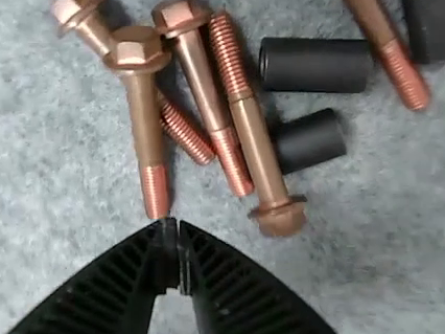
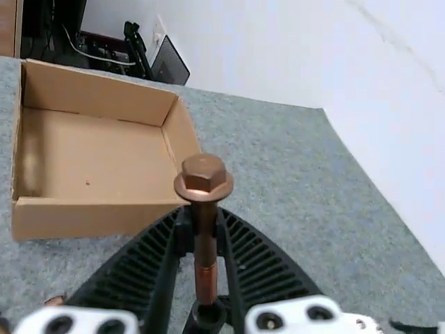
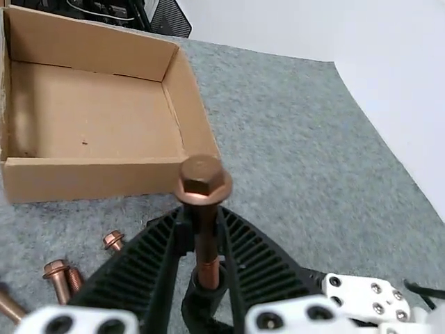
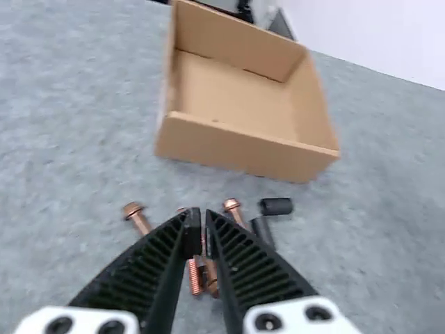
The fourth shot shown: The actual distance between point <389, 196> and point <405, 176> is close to 2.0in.
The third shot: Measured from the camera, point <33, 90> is 15.2in away.
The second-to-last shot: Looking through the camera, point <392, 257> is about 17.6in away.
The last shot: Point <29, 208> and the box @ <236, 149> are 7.3in apart.
